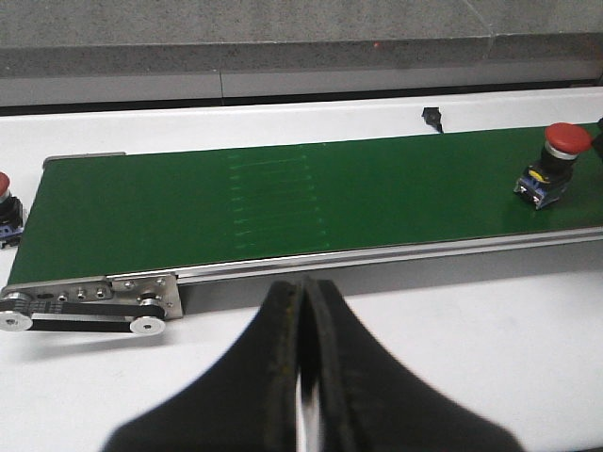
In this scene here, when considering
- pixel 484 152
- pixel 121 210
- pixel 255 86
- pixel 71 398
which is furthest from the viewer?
pixel 255 86

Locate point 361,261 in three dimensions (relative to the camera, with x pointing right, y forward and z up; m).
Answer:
(0.052, 0.407, -0.049)

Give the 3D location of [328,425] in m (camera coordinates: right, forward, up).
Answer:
(0.004, 0.071, -0.034)

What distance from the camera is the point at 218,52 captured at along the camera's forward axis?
59.1cm

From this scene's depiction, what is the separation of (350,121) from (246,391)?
595 mm

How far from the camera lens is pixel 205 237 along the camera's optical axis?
0.40 metres

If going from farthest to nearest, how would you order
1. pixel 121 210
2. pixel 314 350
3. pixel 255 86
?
pixel 255 86 → pixel 121 210 → pixel 314 350

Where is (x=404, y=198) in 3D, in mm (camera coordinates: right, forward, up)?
(98, 442, 7)

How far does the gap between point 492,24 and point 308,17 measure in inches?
10.09

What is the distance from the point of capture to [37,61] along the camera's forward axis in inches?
22.53

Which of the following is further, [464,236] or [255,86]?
[255,86]

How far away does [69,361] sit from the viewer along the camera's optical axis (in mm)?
391

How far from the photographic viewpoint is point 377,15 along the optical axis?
2.146ft

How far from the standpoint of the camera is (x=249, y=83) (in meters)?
0.64

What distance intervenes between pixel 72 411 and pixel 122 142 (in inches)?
13.15

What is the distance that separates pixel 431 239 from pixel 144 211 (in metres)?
0.26

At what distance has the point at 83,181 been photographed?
1.454ft

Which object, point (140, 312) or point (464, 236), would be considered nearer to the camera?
point (140, 312)

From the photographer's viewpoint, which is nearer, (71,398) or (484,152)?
(71,398)

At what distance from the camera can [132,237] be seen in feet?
1.30

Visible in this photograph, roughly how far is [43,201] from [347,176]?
28.4cm

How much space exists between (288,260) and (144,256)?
120mm

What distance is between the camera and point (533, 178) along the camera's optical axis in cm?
42.3
